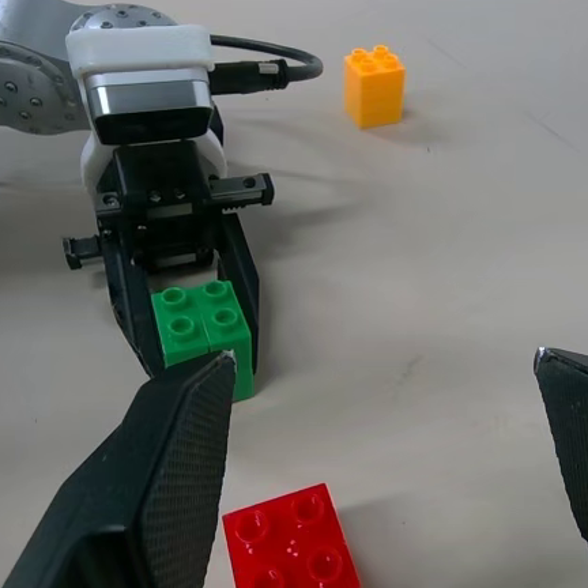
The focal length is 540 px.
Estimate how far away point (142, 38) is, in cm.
18.4
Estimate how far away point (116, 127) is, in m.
0.192
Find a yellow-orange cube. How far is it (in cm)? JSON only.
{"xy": [373, 74], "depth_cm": 33.6}
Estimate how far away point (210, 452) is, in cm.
8.4
